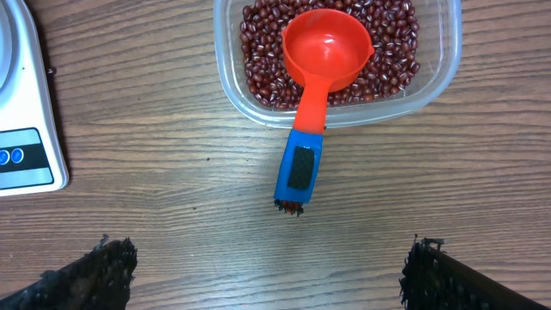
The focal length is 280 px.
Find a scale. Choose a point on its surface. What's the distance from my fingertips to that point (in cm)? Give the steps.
Where the fingertips would meet: pixel (272, 256), depth ~ 9.5 cm
Scale: pixel (33, 168), depth ~ 26.4 cm
Ahead = object depth - fingertip depth = 26.4 - 9.5 = 16.9 cm
Right of the fingertips ~ -22.9 cm
Down from the fingertips ~ -2.1 cm
Straight-line distance = sqrt(ahead**2 + right**2 + down**2) = sqrt(16.9**2 + (-22.9)**2 + (-2.1)**2) = 28.5 cm
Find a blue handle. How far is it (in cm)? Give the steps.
Location: (305, 140)
Opposite edges: (291, 201), (307, 134)
Apparent size = sqrt((307 - 291)**2 + (201 - 134)**2) = 69 px
True size ~ 4.3 cm
Depth = focal length * true size / apparent size = 280 * 4.3 / 69 = 17.4 cm
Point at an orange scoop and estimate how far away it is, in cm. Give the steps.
Location: (328, 47)
Opposite edges: (283, 47), (345, 86)
Apparent size = sqrt((345 - 283)**2 + (86 - 47)**2) = 73 px
True size ~ 5.4 cm
Depth = focal length * true size / apparent size = 280 * 5.4 / 73 = 20.7 cm
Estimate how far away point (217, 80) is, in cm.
26.2
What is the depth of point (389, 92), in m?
0.220
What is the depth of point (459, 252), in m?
0.264
